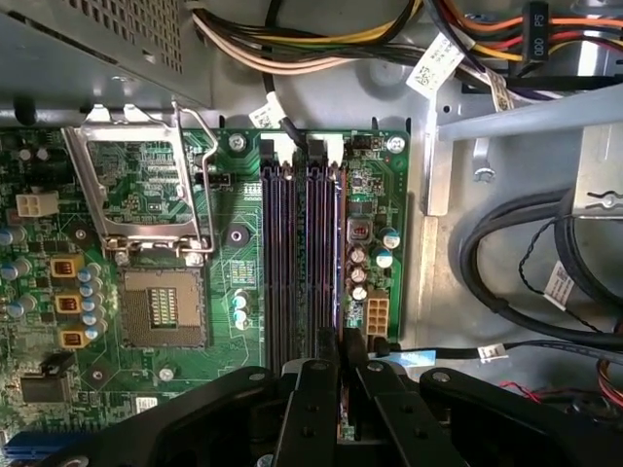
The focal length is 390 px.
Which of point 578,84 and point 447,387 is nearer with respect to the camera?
point 447,387

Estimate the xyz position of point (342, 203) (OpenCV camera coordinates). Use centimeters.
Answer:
(1.3, -1.5, 17.3)

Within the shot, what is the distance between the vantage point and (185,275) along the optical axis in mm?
186

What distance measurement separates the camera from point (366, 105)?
0.181m

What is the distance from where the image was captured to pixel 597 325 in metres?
0.201

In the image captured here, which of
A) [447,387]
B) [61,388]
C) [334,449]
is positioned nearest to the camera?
[334,449]

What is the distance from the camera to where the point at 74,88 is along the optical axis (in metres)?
0.122

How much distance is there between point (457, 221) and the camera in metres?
0.197

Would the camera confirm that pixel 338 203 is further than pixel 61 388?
No

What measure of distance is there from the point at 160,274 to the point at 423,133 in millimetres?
143

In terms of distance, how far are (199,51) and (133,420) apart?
140mm

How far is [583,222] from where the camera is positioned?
0.194 meters

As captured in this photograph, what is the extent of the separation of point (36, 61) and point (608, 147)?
175 millimetres

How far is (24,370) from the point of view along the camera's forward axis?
0.198 meters

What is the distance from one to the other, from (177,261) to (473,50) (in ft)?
0.507

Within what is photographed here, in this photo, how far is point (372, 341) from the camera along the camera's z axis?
0.183m

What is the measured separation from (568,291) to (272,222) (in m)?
0.156

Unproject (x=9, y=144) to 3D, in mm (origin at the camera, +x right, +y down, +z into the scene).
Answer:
(-137, -42, 172)

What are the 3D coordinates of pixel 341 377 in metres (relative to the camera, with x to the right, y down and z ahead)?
(0.010, 0.048, 0.132)

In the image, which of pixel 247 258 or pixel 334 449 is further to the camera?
pixel 247 258

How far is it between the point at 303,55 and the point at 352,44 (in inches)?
0.87

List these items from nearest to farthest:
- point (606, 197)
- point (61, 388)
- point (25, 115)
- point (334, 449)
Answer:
point (334, 449)
point (606, 197)
point (25, 115)
point (61, 388)

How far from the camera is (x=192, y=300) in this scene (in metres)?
0.188
